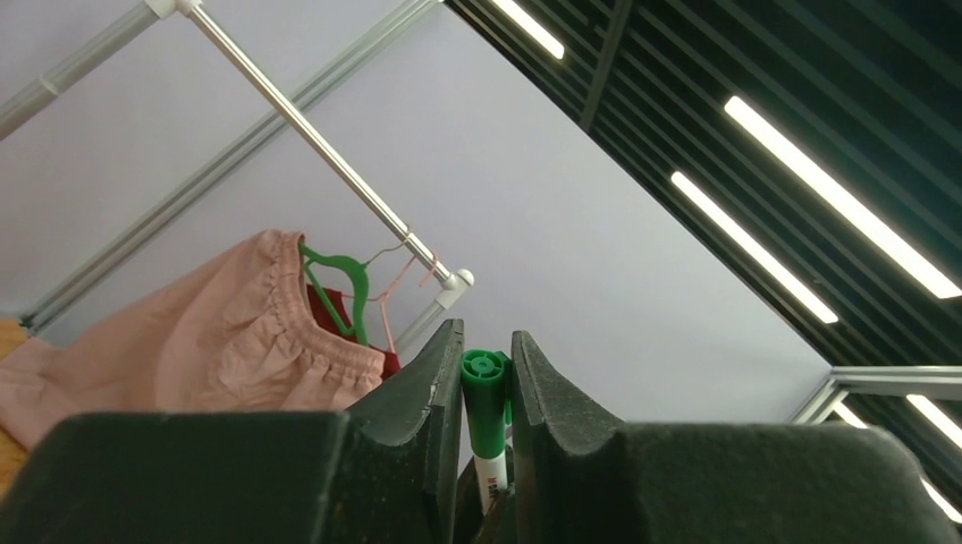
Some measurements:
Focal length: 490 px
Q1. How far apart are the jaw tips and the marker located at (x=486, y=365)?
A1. 2.2 cm

